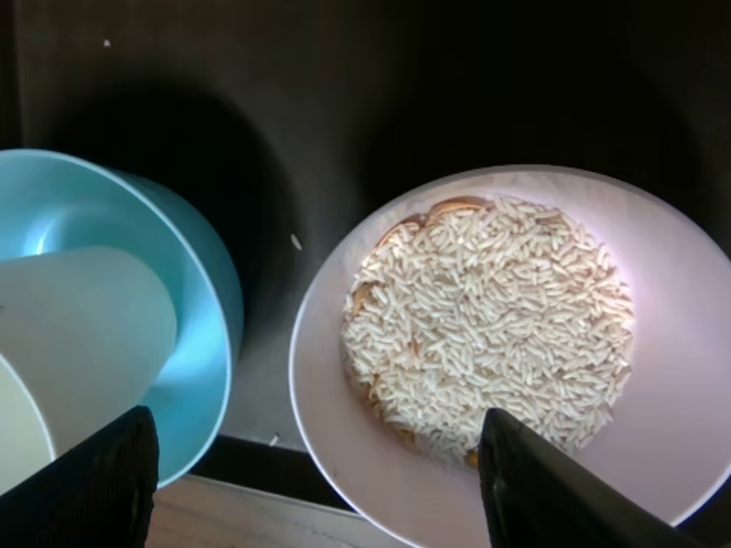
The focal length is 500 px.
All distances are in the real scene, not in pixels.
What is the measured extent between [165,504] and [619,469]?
191mm

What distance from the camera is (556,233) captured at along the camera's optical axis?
16.9 centimetres

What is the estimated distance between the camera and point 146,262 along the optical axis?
182 millimetres

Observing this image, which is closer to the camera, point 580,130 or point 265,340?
point 580,130

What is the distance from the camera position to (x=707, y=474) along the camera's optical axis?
0.141 meters

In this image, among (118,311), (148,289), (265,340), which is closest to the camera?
(118,311)

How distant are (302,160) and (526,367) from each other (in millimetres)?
105

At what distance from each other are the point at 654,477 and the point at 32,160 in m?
0.201

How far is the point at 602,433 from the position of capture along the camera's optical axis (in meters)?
0.167

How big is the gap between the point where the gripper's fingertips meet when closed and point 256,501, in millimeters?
147

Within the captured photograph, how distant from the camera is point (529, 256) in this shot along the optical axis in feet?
0.565

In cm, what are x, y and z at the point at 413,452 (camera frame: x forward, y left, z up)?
(17.8, -1.7, -6.4)

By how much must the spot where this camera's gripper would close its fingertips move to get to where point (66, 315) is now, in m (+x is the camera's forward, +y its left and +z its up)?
(0.031, 0.071, 0.023)

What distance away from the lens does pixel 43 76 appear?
0.171 meters

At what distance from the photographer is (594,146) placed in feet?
0.535

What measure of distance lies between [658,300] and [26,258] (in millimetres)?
199

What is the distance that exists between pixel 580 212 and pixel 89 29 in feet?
0.586

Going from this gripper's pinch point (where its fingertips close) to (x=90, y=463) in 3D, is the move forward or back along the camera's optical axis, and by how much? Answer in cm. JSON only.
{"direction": "back", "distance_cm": 2.5}

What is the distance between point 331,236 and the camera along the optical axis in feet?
0.585

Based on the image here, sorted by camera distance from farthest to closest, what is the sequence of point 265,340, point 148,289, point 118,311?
1. point 265,340
2. point 148,289
3. point 118,311

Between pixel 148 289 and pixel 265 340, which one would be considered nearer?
pixel 148 289

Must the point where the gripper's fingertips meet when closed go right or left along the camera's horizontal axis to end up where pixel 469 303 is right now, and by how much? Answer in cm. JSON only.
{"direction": "right", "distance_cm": 4.5}

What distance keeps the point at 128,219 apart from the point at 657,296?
18.3 centimetres

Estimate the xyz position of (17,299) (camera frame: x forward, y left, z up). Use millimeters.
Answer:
(117, 89, -6)

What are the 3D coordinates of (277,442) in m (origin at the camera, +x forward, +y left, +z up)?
(0.204, 0.037, -0.070)

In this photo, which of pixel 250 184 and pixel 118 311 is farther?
pixel 250 184

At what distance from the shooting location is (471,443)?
0.181 meters
